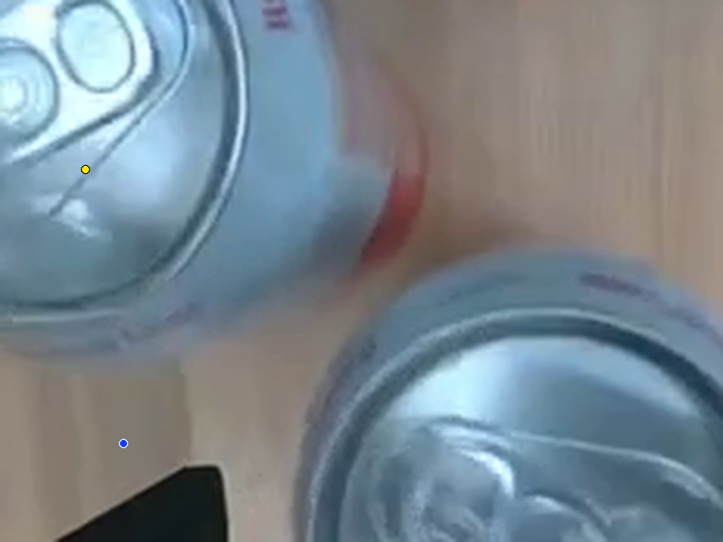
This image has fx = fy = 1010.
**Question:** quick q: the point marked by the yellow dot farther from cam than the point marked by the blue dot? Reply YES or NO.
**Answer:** NO

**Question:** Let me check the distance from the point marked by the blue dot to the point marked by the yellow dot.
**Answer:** About 193 millimeters

